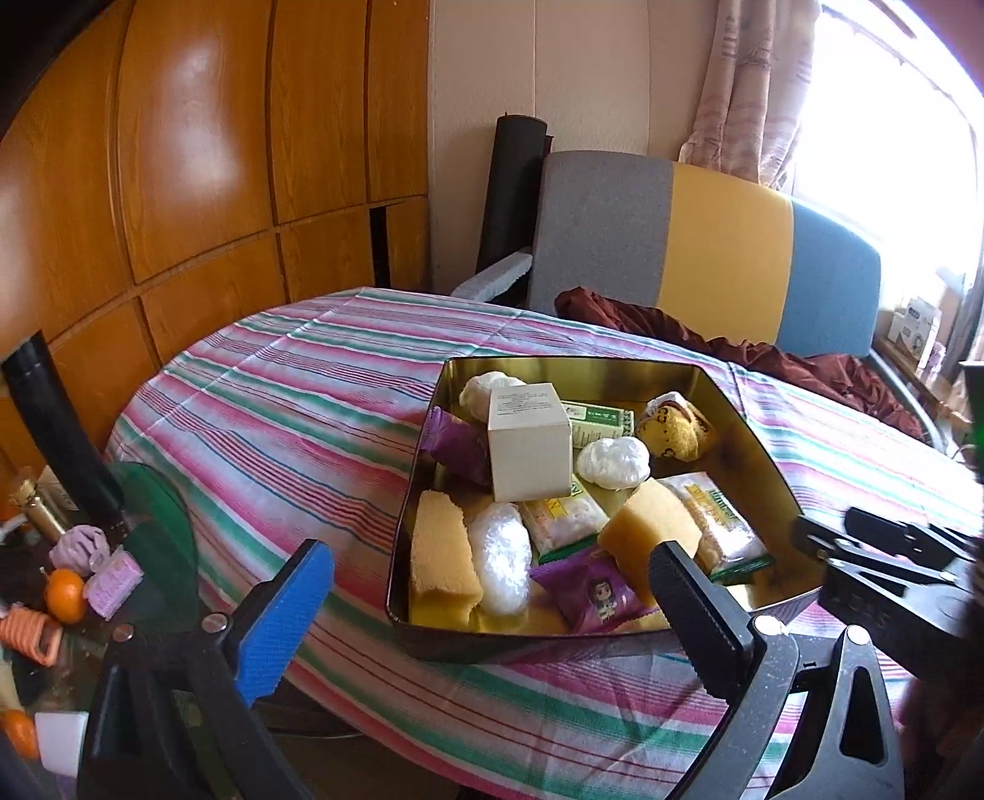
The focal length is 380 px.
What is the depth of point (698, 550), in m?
0.21
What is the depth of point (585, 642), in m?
0.15
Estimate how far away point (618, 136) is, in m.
0.90
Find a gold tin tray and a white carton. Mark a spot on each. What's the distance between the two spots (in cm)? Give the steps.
Gold tin tray: at (739, 465), depth ≈ 28.2 cm
White carton: at (527, 418), depth ≈ 22.7 cm
Gap across the image ≈ 20.3 cm
Depth gap = 28.2 - 22.7 = 5.5 cm
Total distance = √(gap across the image² + depth gap²) = √(20.3² + 5.5²) = 21.0 cm
